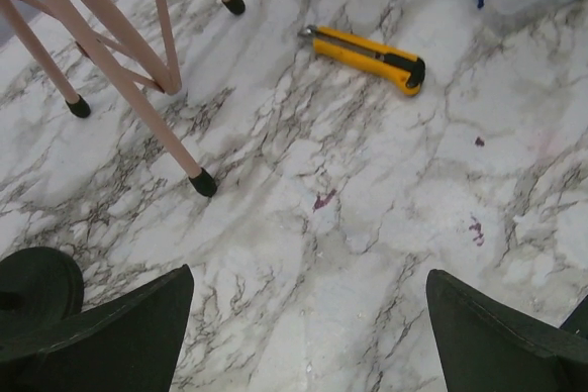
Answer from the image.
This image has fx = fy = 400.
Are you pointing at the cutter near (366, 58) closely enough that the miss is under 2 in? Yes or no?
No.
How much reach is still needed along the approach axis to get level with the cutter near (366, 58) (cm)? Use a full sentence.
Along where the gripper points, the separation between its tips and the cutter near (366, 58) is 29 cm.
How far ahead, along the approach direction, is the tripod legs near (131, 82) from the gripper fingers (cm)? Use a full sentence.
Along where the gripper points, the separation between its tips and the tripod legs near (131, 82) is 19 cm.
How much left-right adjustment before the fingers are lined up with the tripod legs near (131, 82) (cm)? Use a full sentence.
Measured left/right from the fingertips, the tripod legs near (131, 82) sits 14 cm to the left.
